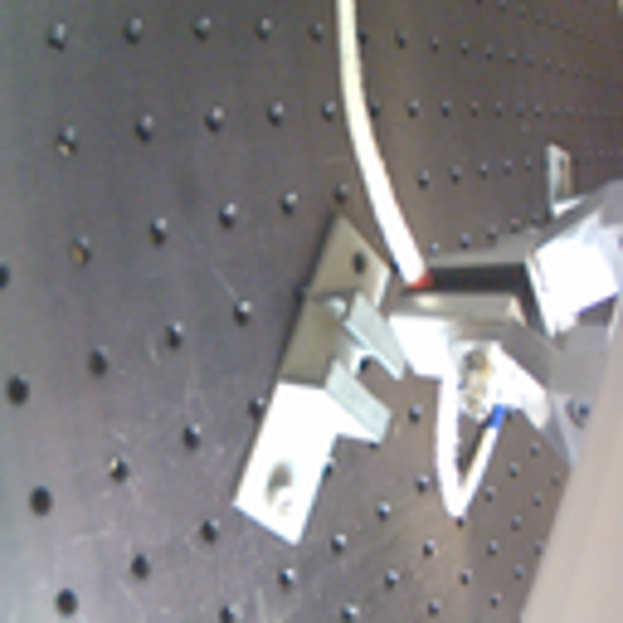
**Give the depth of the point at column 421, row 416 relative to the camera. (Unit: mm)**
roughly 223 mm

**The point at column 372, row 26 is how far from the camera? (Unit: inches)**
roughly 8.5 in

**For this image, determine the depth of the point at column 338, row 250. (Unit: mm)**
roughly 194 mm

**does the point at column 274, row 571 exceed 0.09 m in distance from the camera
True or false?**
true

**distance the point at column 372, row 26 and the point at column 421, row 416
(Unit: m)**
roughly 0.131 m

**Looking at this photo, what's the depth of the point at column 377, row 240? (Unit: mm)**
roughly 212 mm

